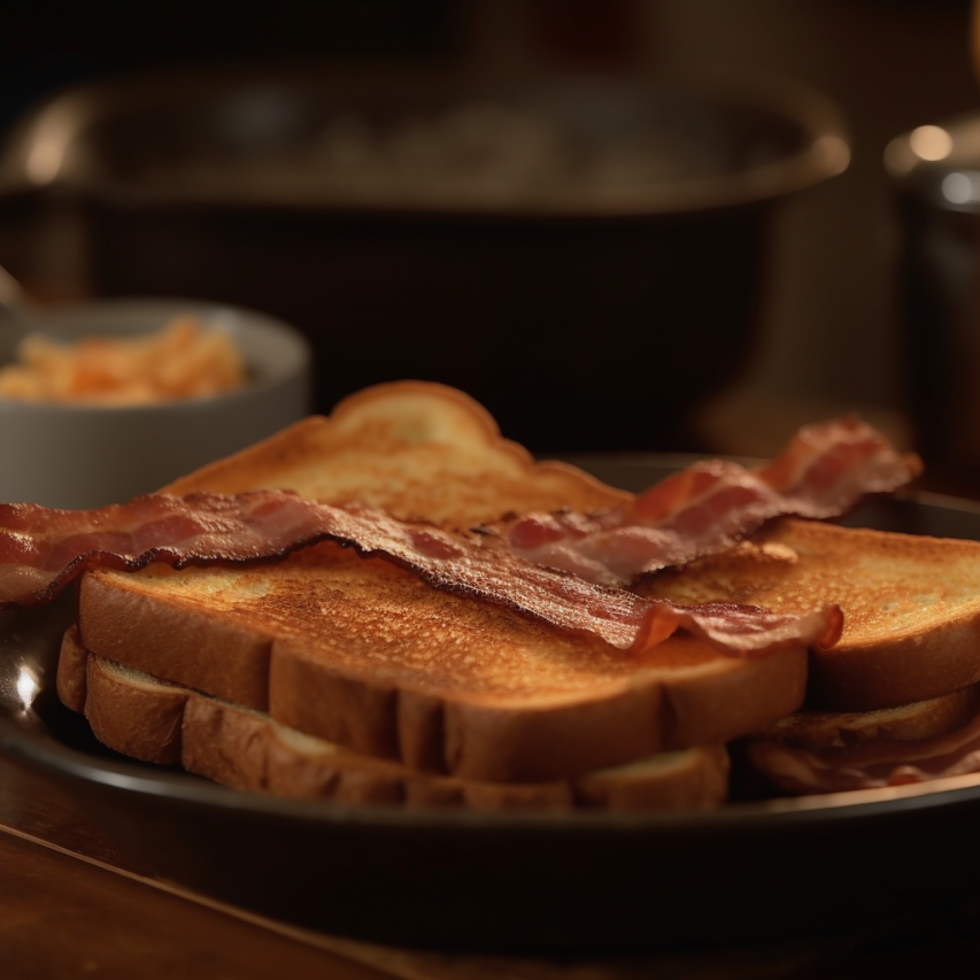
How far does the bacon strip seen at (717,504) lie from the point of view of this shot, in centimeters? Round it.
44 centimeters
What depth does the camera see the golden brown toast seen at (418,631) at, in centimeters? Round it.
39 centimeters
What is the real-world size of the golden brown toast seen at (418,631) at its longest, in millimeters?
124 millimeters
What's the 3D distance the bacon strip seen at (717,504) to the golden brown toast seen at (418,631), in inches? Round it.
3 inches
